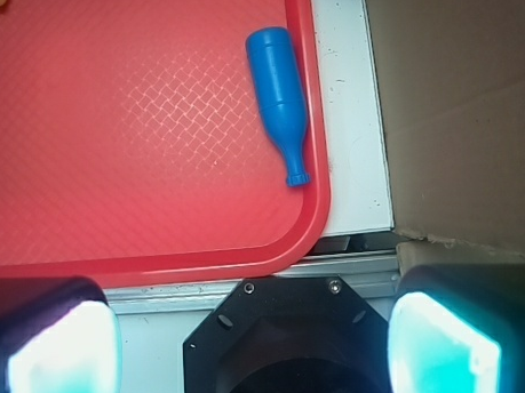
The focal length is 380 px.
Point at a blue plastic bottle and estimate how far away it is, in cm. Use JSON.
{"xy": [277, 102], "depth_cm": 26.3}
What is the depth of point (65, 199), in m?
0.29
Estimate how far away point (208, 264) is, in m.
0.28
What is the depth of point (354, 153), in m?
0.29
